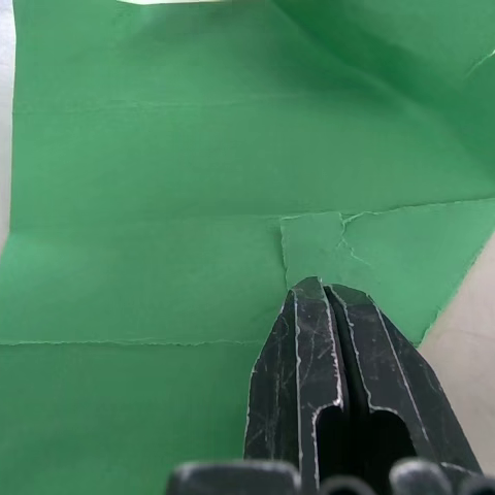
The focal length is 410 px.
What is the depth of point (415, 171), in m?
0.13
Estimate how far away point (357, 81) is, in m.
0.15
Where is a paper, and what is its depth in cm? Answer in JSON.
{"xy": [382, 105], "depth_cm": 14.5}
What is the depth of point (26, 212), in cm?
12.6
